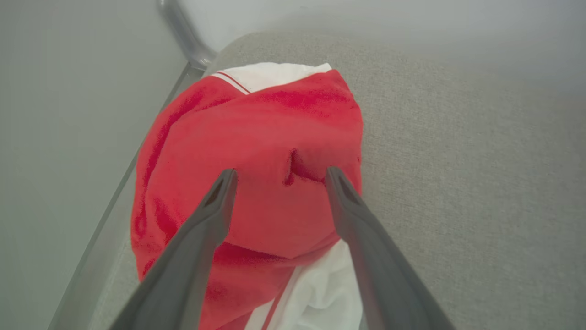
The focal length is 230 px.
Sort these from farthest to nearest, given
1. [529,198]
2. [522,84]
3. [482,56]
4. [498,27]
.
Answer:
[482,56], [498,27], [522,84], [529,198]

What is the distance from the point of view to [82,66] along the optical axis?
1.141 feet

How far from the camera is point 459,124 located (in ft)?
0.736

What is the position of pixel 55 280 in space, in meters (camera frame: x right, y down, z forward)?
(-0.460, 0.240, 0.401)

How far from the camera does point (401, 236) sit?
184mm

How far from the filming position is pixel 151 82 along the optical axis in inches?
19.80

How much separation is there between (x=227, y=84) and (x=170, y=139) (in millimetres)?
61

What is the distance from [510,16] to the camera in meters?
0.311

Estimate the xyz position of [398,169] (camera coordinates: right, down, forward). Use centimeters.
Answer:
(9.9, 1.1, 20.5)

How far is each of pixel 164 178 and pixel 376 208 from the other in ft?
0.560

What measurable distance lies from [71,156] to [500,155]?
617mm

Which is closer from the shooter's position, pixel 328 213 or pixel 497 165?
pixel 328 213

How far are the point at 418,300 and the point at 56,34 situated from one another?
49.2cm

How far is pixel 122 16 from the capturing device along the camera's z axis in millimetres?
382

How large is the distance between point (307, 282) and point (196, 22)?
62.3 cm

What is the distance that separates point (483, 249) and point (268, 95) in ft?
0.708

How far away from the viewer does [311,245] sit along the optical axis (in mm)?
142

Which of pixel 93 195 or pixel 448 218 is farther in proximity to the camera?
pixel 93 195

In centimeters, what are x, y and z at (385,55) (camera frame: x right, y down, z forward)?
(11.1, -12.1, 26.4)

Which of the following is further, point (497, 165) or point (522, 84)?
point (522, 84)

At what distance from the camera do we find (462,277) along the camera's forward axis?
6.75 inches

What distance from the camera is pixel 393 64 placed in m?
0.258

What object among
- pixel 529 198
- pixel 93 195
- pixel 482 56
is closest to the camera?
pixel 529 198
